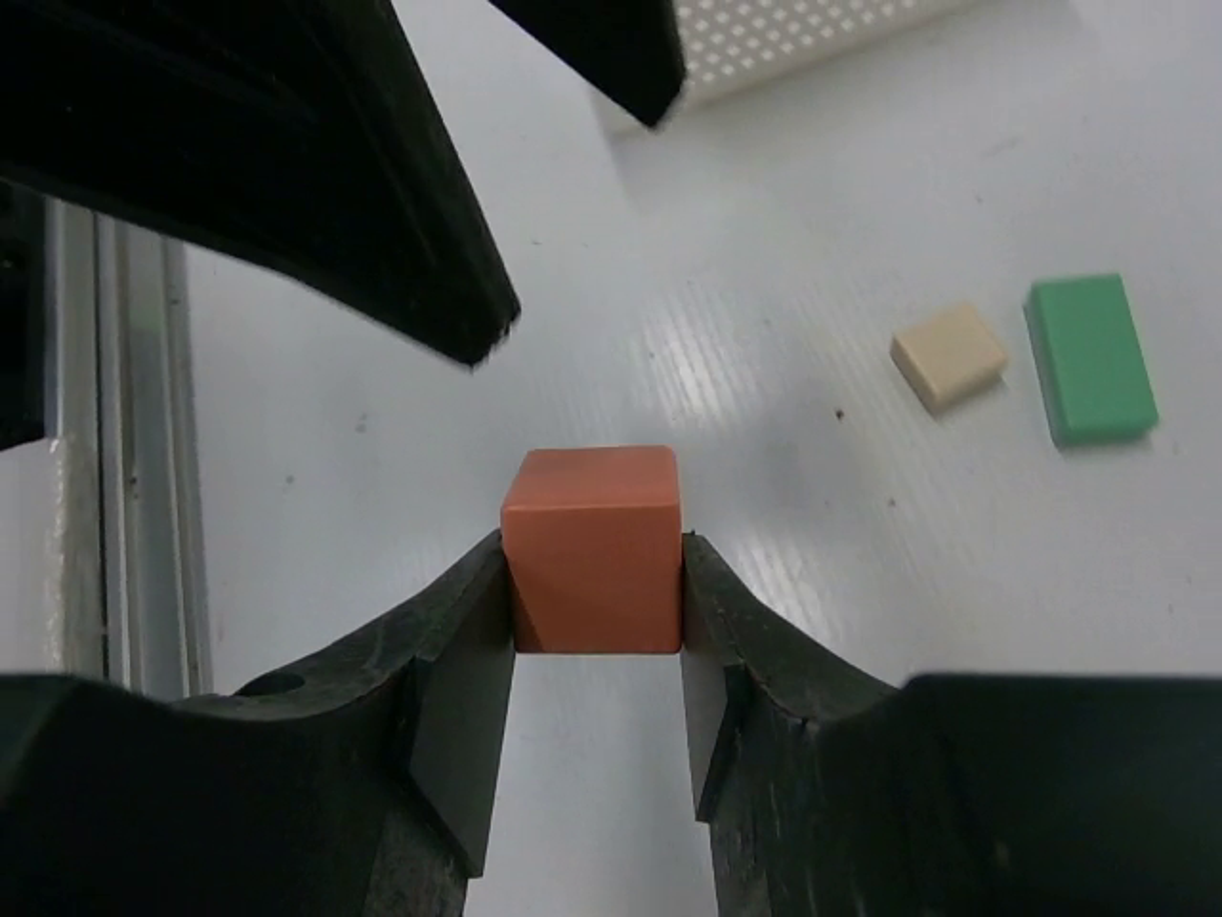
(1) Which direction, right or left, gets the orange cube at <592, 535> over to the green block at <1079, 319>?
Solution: Right
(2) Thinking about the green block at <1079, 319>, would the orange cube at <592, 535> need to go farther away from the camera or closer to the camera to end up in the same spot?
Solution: Farther
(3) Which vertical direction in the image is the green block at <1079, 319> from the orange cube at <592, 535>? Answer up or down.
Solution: Up
